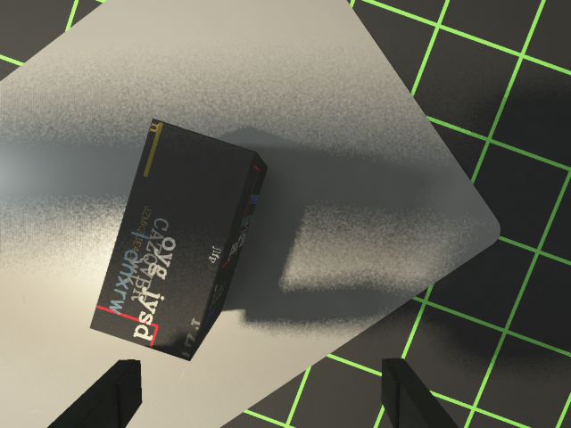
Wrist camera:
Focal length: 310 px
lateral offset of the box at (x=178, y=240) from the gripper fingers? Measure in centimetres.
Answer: left 3.9
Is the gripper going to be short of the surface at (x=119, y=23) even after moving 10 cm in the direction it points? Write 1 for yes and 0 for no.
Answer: 0
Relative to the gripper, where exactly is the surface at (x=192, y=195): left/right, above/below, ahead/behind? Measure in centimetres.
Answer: left 3.2; up 8.1; forward 1.3
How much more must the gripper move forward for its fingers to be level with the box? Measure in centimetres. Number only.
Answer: 1.2
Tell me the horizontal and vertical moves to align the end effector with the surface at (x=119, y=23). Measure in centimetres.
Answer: left 9.9; up 19.4
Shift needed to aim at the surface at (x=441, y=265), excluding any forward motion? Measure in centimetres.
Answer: right 11.5; up 3.3
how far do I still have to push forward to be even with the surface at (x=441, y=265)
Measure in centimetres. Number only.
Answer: 7.4
